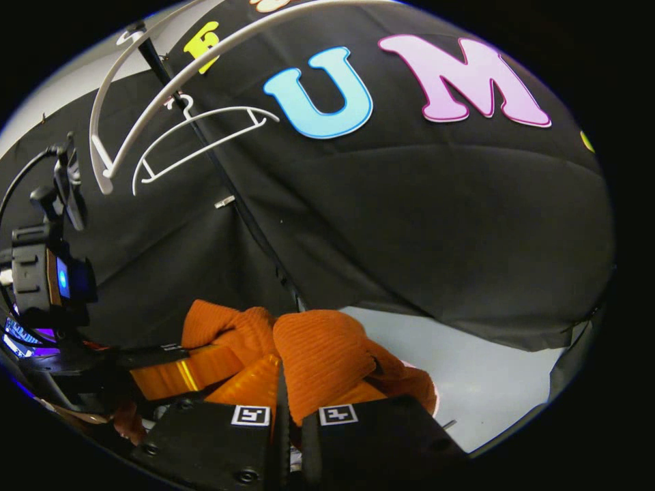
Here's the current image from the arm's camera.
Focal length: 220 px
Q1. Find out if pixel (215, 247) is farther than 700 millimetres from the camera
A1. yes

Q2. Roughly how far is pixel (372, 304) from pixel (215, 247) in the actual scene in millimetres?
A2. 768

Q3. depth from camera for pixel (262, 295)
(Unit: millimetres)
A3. 1065

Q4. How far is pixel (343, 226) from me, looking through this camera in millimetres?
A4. 737

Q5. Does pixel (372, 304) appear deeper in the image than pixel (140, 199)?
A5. yes

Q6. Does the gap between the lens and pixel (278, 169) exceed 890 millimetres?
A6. no

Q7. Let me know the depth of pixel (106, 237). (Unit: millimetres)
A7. 520

